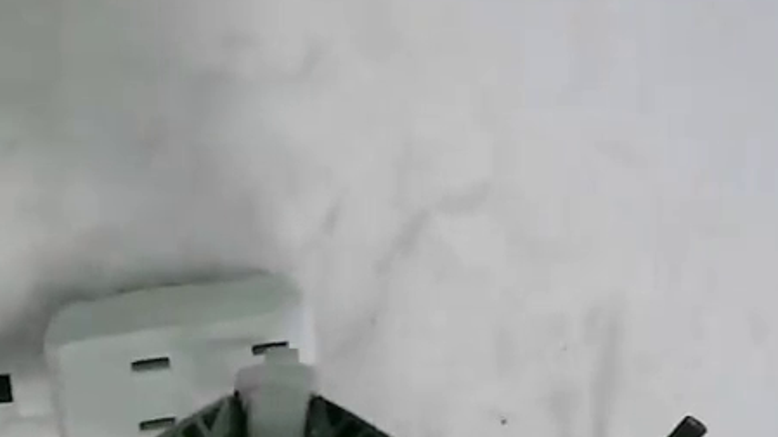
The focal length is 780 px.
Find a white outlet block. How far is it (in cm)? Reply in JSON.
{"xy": [139, 358], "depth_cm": 15.3}
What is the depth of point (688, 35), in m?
0.166
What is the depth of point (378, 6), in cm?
14.9
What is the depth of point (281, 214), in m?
0.158
